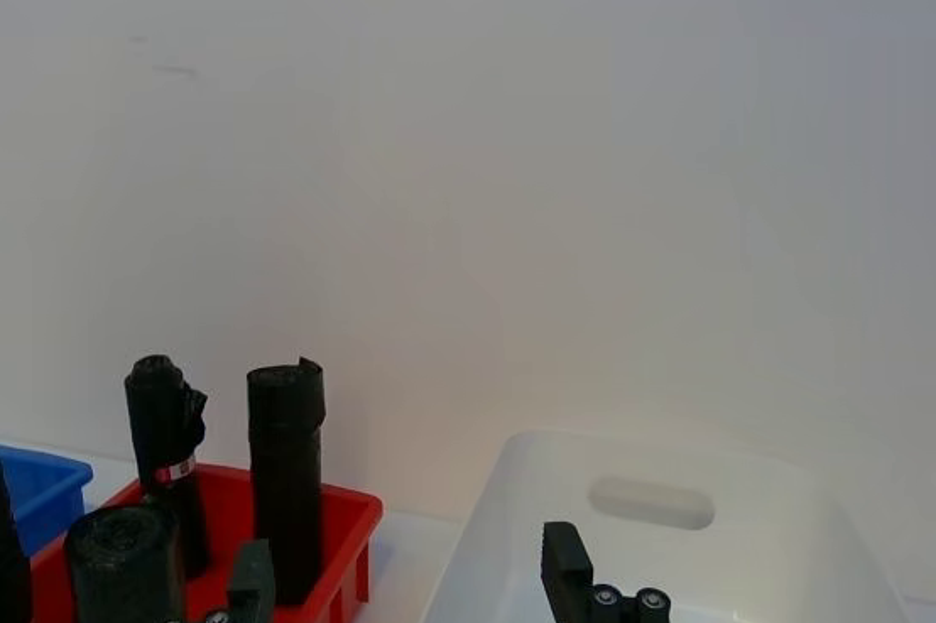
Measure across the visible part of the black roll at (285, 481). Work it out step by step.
Actual size ≈ 4.3 cm
Edges: (252, 482), (319, 480)
Size in the image = √((319 − 252)² + (482 − 480)²) = 67 px
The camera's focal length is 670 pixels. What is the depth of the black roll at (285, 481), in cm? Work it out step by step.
Depth = focal length × actual size ÷ size in the image = 670 × 4.3 ÷ 67 = 43.0 cm
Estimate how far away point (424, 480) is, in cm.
54.6
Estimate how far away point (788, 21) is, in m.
0.377
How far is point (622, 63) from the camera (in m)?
0.410
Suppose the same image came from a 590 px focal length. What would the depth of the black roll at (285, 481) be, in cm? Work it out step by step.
Depth = focal length × actual size ÷ size in the image = 590 × 4.3 ÷ 67 = 37.9 cm
